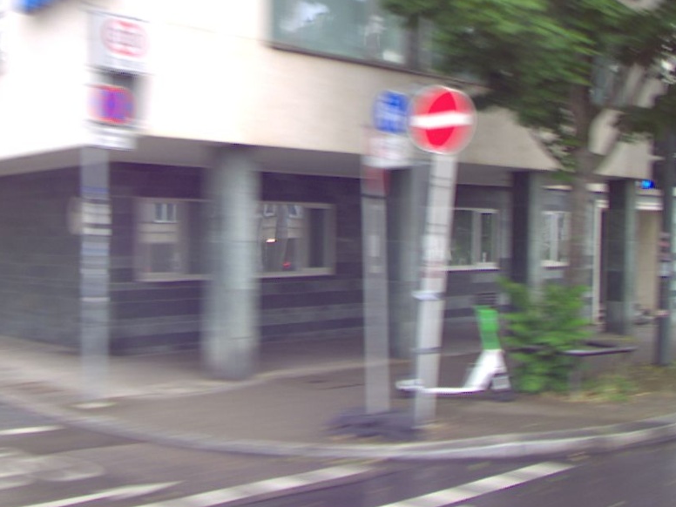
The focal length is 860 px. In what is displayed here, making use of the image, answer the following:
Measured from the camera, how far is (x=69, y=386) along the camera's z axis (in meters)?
10.1

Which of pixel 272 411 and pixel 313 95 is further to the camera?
pixel 313 95

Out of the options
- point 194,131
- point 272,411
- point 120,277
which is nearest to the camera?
point 272,411

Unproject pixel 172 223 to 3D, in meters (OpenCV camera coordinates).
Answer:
(-2.75, -0.48, 14.15)

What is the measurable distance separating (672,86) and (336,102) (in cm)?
418

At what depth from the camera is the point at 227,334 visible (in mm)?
11017

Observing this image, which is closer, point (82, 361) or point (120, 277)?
point (82, 361)

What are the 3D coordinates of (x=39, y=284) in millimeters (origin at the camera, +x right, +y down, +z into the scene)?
(-5180, 508, 14432)

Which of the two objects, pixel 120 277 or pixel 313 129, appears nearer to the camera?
pixel 313 129

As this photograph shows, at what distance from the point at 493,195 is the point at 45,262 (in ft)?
34.1

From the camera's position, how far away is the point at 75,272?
44.5 feet

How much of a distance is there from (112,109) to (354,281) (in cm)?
849

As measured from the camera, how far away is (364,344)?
49.1ft

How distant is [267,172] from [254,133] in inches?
168

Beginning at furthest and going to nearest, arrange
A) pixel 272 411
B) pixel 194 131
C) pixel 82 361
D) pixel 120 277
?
pixel 120 277 → pixel 82 361 → pixel 194 131 → pixel 272 411

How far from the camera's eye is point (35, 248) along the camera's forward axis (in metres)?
14.4

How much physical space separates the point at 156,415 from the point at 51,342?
240 inches

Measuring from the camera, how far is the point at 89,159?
13261 millimetres

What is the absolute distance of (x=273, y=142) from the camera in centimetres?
1141

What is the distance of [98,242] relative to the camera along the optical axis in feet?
42.9

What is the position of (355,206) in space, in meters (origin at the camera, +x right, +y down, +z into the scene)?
(0.28, -0.88, 17.00)

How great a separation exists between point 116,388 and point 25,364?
2389 mm

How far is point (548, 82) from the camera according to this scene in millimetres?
10024
